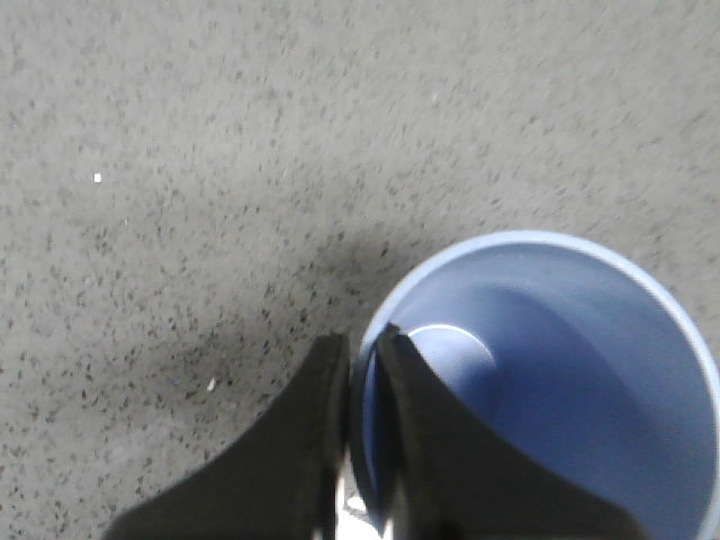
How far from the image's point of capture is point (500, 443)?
3.04 inches

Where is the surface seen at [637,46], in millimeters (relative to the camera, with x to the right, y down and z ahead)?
(145, -104, 293)

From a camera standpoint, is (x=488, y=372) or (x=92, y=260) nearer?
(x=488, y=372)

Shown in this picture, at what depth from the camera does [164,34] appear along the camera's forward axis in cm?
25.8

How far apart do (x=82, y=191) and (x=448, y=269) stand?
16.7 cm

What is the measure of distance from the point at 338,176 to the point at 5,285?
142 millimetres

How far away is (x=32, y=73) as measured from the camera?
245 millimetres

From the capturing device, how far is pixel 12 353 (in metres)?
0.215

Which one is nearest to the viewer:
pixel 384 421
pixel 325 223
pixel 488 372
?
pixel 384 421

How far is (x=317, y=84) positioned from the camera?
26.2cm

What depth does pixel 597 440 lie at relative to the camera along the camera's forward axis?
150 millimetres

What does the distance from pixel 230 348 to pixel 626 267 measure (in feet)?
0.502

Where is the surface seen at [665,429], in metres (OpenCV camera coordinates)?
(0.073, 0.044, 0.134)

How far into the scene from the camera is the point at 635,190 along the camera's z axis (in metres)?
0.271

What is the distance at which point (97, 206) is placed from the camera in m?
0.234

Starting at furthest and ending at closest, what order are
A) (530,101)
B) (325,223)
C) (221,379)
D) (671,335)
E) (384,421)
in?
(530,101), (325,223), (221,379), (671,335), (384,421)

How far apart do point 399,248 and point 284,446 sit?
17.5 cm

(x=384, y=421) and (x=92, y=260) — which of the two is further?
(x=92, y=260)

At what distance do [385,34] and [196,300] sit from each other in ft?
0.515

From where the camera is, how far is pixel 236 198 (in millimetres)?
242

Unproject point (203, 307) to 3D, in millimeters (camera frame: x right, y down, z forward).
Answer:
(-65, 26, 229)

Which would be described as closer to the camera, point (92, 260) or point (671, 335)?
point (671, 335)

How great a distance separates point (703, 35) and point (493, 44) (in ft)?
0.397
